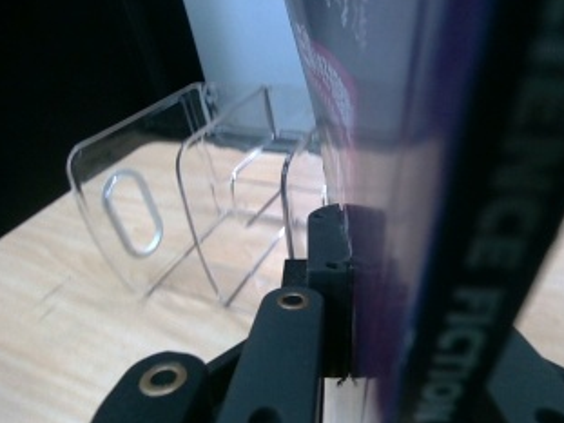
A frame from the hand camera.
**I want to know how far the spot at (280, 37) is from the camera. I need it in cm. No need to be exact. Spell it out.**
One hundred fifty-five centimetres.

**between the oval cut-out at (129, 211) and the spot at (309, 374) which is further from camera**
The oval cut-out at (129, 211).

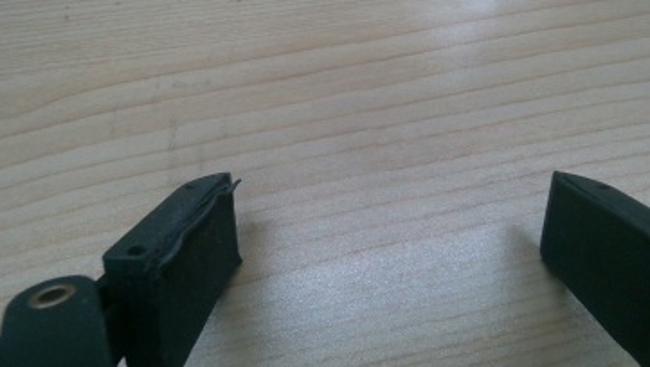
**I want to know how far the spot at (207, 29) is from the camera. I need it in cm. No need to be exact. Spell it out.**
Fourteen centimetres.

**between the spot at (523, 238) and the table at (371, 72) which is further from camera**
The table at (371, 72).

